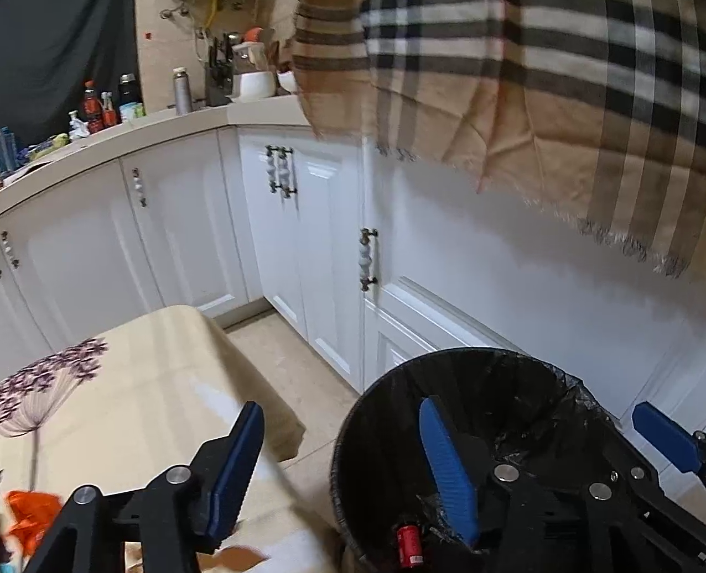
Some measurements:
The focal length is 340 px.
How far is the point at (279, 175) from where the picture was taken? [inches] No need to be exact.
29 in
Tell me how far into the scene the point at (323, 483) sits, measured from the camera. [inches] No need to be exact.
29 in
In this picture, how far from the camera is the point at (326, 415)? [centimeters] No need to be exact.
91 cm
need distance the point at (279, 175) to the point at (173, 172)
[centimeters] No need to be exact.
38 cm
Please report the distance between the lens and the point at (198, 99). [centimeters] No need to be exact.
119 cm
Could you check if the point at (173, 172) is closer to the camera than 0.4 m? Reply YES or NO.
NO
